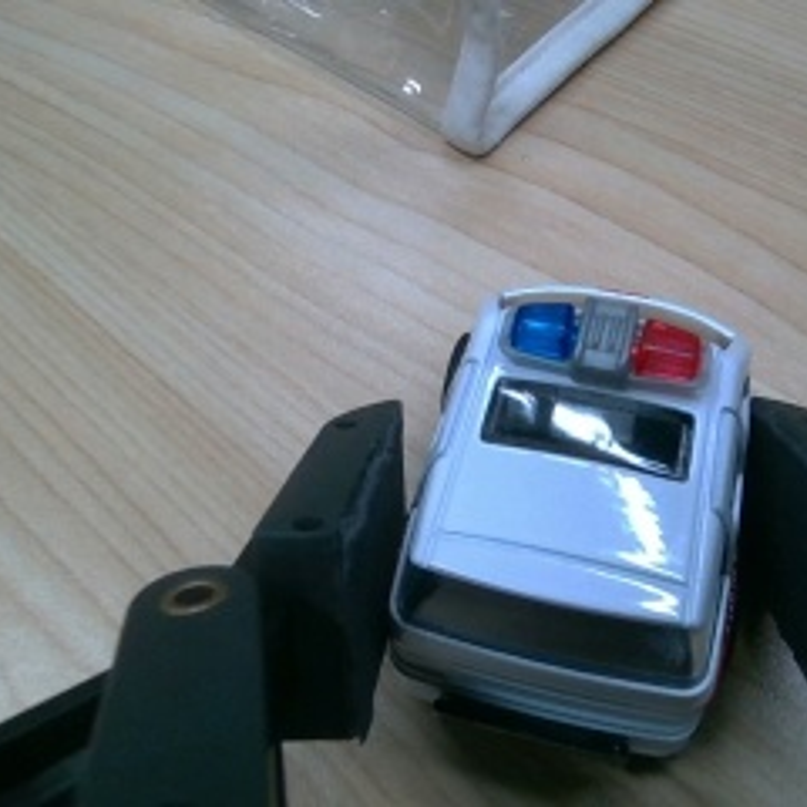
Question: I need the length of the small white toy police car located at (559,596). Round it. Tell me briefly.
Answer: Looks like 2 in.

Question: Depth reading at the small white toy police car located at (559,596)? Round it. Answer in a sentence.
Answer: I'd estimate 3 in.

